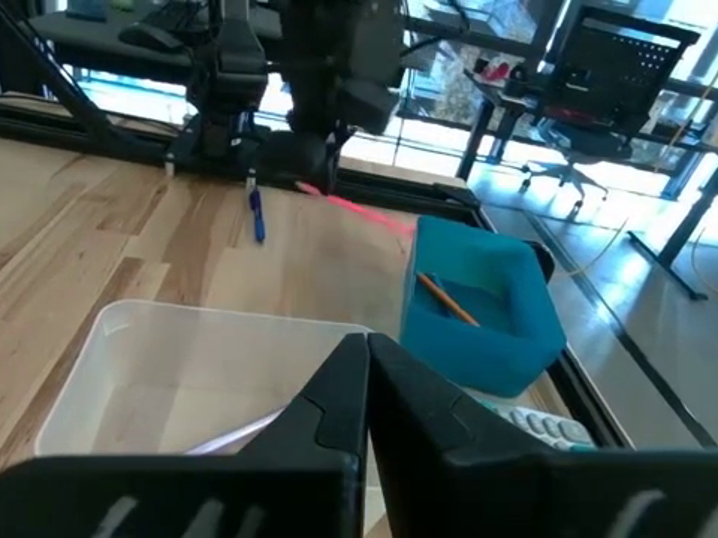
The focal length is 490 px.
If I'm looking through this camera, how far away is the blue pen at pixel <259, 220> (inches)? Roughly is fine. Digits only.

22

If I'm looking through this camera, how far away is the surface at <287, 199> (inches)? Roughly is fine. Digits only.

25

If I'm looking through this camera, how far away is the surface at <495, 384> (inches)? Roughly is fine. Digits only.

16

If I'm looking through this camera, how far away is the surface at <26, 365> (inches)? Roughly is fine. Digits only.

13

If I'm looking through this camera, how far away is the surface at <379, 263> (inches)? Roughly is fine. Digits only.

22

